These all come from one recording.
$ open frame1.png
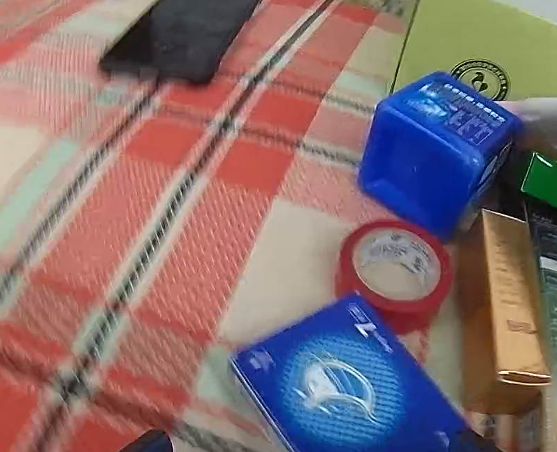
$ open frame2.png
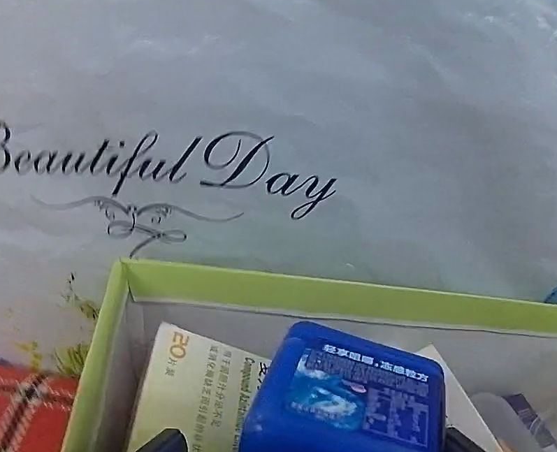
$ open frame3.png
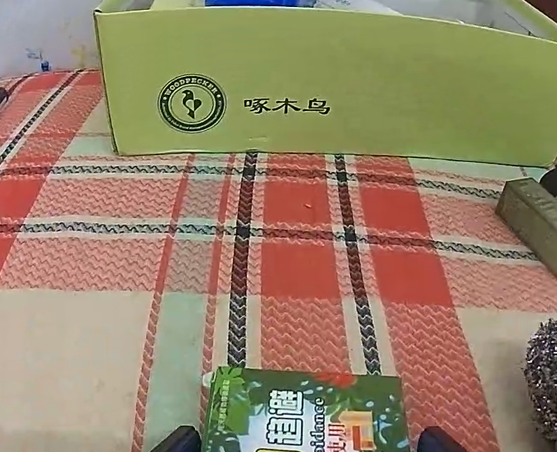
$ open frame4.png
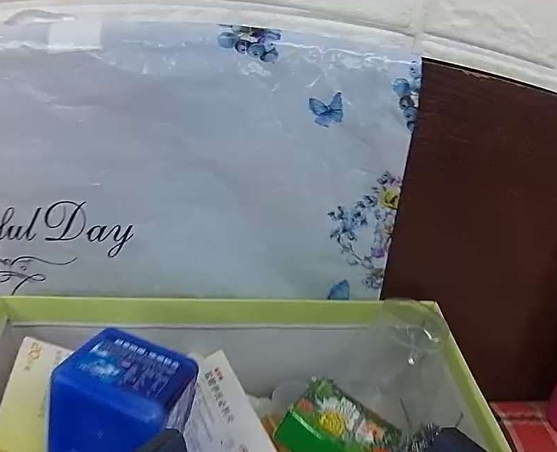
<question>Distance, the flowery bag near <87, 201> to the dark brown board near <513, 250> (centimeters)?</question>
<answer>27</answer>
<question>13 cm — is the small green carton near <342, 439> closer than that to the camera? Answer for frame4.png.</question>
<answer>no</answer>
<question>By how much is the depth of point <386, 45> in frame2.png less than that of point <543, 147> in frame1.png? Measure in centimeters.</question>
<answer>4</answer>
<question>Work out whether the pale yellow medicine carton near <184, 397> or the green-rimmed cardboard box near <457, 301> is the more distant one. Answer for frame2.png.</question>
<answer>green-rimmed cardboard box</answer>
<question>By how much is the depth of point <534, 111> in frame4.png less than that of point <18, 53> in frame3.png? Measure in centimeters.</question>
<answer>13</answer>
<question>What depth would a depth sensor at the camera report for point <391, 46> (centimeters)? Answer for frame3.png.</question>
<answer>25</answer>
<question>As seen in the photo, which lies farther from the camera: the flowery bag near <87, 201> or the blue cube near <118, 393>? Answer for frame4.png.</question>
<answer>flowery bag</answer>
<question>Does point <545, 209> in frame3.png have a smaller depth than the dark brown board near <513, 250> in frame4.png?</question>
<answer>yes</answer>
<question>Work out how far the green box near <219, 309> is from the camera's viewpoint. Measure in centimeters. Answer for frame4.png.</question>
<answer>30</answer>
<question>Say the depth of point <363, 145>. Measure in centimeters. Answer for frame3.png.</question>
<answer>30</answer>
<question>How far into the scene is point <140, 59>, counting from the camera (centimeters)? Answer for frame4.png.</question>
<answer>26</answer>
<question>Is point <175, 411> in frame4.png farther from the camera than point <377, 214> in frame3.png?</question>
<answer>no</answer>
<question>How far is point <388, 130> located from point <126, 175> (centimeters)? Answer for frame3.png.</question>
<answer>15</answer>
